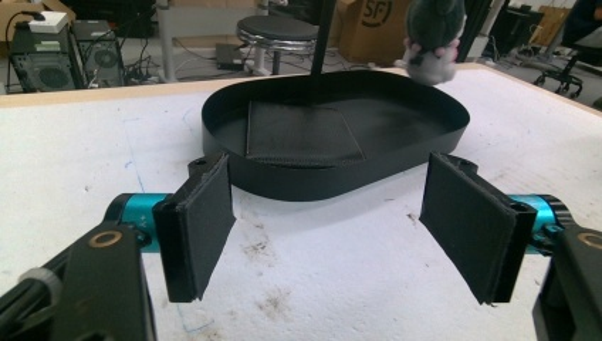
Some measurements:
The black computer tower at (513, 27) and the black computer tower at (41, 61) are 166.1 inches apart.
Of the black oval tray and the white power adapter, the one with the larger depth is the white power adapter.
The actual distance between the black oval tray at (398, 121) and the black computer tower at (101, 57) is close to 56.6 inches.
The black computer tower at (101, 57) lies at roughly 52.1 inches from the camera.
